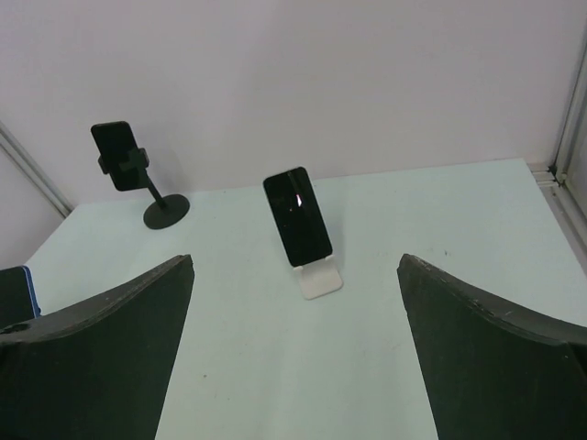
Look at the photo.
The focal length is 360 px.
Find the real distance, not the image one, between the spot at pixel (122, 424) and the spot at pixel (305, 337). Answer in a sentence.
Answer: distance from the spot at pixel (122, 424) to the spot at pixel (305, 337) is roughly 44.1 cm
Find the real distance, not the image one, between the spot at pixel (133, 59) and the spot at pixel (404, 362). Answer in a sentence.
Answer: distance from the spot at pixel (133, 59) to the spot at pixel (404, 362) is roughly 69.1 cm
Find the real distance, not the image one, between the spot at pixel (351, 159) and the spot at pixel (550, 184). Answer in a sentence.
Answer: distance from the spot at pixel (351, 159) to the spot at pixel (550, 184) is roughly 36.5 cm
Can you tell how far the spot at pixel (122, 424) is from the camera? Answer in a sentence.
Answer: In this image, the depth of the spot at pixel (122, 424) is roughly 9.2 cm.
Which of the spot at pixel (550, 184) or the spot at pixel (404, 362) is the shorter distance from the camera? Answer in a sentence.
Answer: Comparing the spot at pixel (550, 184) and the spot at pixel (404, 362), the smaller distance from the camera belongs to the spot at pixel (404, 362).
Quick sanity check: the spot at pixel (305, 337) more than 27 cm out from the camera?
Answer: yes
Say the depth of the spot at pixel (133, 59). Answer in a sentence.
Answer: The spot at pixel (133, 59) has a depth from the camera of 66.6 cm.
